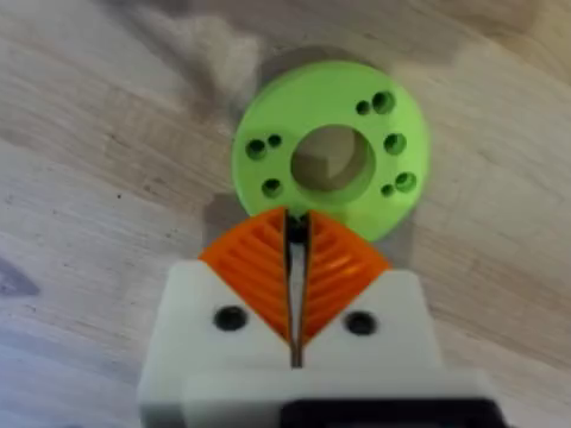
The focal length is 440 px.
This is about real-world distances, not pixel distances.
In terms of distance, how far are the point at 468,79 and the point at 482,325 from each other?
0.142 meters

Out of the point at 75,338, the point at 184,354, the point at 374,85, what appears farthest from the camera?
the point at 75,338

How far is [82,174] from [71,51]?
5.5 cm

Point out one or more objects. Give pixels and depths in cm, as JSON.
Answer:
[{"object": "green disc", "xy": [331, 148], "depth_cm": 20.8}]

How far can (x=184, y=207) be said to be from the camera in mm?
216

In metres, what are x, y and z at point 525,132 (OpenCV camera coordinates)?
(0.120, -0.041, 0.217)

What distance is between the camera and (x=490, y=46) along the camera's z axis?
0.201m

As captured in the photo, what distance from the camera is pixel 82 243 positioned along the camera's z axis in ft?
0.714

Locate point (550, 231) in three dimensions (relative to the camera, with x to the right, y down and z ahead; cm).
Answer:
(14.5, 0.9, 23.7)

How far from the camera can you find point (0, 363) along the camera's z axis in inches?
9.35

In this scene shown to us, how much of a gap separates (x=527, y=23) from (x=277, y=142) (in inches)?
5.07

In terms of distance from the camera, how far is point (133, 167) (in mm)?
207

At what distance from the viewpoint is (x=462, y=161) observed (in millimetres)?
220

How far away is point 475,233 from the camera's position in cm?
23.4

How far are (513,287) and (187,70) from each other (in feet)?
0.691

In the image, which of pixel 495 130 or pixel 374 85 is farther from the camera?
pixel 495 130

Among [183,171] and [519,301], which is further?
[519,301]

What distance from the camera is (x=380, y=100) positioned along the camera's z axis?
0.634 ft
